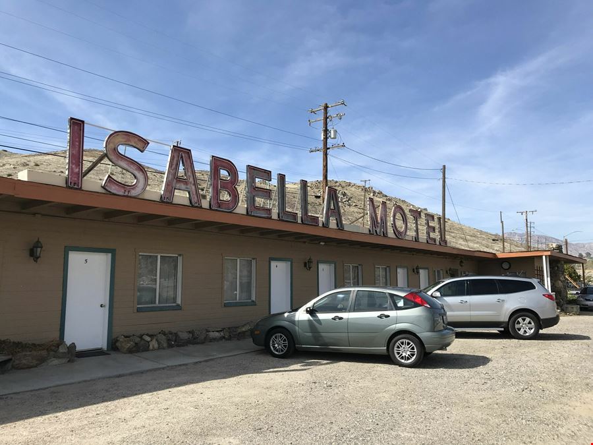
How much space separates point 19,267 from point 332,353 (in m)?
6.69

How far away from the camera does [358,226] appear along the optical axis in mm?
17375

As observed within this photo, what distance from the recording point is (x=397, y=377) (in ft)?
25.1

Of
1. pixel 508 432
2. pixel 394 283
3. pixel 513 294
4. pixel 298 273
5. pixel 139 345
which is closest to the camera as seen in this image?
pixel 508 432

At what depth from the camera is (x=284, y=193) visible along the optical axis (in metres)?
13.8

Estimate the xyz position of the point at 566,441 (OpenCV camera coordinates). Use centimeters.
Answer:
(282, 228, 467)

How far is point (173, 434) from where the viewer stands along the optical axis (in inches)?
191

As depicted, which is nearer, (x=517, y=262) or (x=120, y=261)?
(x=120, y=261)

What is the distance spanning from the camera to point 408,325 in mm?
8406

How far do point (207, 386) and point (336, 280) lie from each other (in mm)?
10586

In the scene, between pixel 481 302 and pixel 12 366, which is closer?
pixel 12 366

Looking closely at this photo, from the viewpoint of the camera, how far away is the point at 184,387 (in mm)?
6973

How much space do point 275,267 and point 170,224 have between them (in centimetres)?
432

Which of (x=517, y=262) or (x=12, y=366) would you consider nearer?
(x=12, y=366)

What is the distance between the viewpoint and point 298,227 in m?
13.3

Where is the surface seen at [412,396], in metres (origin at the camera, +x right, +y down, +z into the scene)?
(1.66, 2.49, 6.42)

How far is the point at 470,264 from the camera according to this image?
2991 cm

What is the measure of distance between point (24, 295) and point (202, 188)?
1285 inches

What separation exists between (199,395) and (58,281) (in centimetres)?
464

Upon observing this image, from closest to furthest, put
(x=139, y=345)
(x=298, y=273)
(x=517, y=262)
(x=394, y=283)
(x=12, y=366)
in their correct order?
(x=12, y=366) < (x=139, y=345) < (x=298, y=273) < (x=394, y=283) < (x=517, y=262)

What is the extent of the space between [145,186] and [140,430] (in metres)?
5.89

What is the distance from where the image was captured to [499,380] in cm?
743

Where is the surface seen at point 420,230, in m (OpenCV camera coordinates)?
(20.33, 1.29, 73.38)
